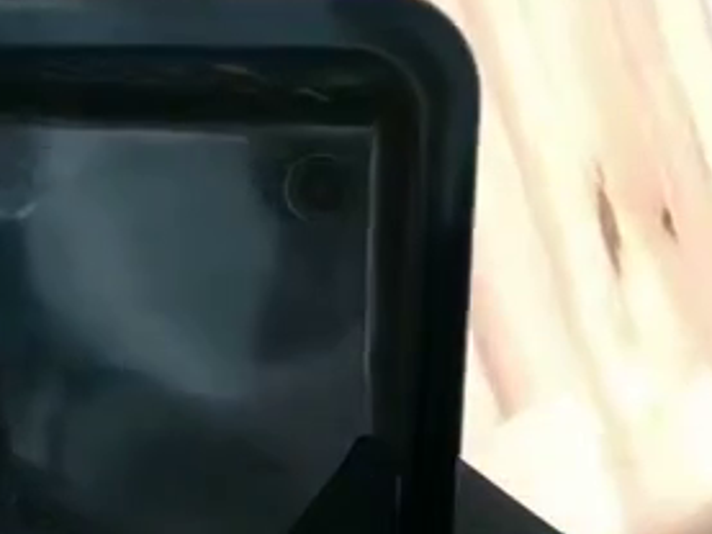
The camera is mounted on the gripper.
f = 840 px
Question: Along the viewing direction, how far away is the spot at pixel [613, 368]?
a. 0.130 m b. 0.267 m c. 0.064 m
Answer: b. 0.267 m

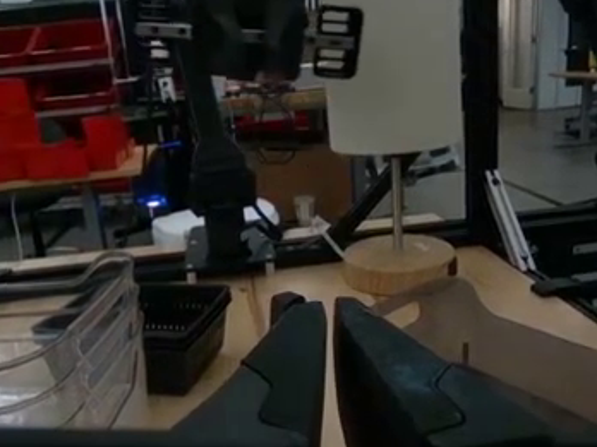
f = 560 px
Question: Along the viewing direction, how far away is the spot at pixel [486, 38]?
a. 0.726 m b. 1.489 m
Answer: a. 0.726 m

